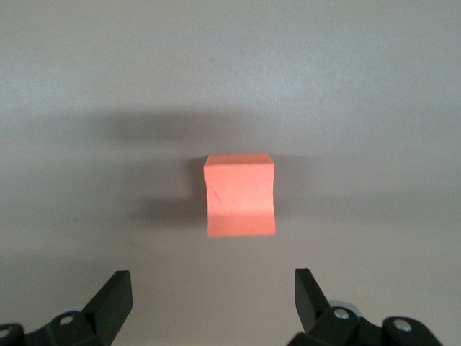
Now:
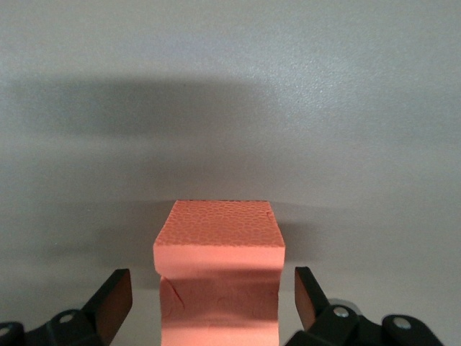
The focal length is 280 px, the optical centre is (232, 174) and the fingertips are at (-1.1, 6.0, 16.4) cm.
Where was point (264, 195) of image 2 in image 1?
[264, 149]
